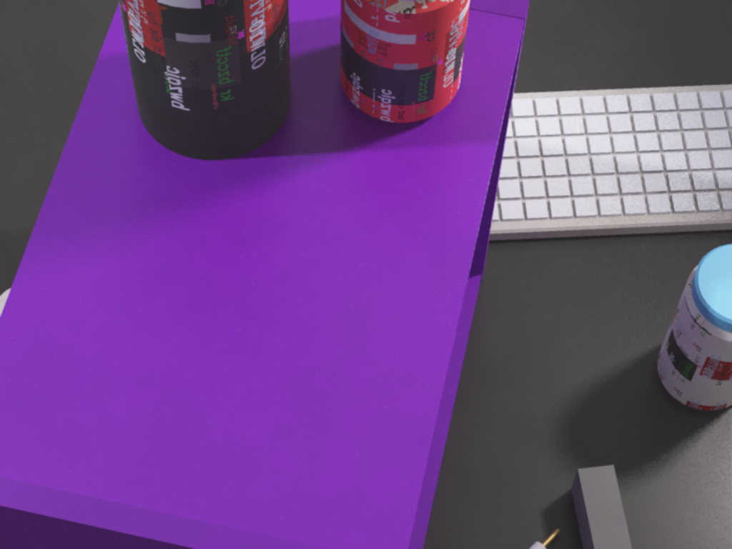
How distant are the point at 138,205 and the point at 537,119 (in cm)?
48.9

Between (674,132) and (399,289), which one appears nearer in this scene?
(399,289)

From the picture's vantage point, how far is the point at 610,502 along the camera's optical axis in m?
1.119

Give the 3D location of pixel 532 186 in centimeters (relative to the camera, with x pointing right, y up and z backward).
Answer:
(12.9, 6.8, -126.7)

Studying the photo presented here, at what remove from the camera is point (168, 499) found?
2.665 feet

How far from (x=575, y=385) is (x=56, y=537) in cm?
48.6

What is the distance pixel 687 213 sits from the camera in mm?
1262

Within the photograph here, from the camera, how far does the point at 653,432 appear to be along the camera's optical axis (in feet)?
3.889

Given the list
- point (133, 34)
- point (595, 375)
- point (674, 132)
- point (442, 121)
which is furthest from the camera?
point (674, 132)

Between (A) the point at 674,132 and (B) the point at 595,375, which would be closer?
(B) the point at 595,375

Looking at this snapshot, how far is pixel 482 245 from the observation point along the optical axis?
3.921 ft

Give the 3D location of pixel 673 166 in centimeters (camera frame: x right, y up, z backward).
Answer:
(24.0, 8.5, -127.9)

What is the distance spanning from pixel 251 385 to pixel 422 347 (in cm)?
9.1

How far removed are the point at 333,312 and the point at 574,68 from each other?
548mm

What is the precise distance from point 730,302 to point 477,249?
0.201 meters

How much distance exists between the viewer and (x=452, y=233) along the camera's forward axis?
0.892 meters

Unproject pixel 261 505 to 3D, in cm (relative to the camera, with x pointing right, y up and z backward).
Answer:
(-5.2, -11.4, -81.2)

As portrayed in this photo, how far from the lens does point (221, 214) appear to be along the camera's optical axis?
89.4cm

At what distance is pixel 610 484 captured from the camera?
112.6 cm

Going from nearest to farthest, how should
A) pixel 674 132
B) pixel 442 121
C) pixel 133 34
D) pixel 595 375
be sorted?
1. pixel 133 34
2. pixel 442 121
3. pixel 595 375
4. pixel 674 132

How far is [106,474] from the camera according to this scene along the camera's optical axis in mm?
818

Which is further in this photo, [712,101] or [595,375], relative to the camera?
[712,101]

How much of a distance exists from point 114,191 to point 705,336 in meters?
0.429
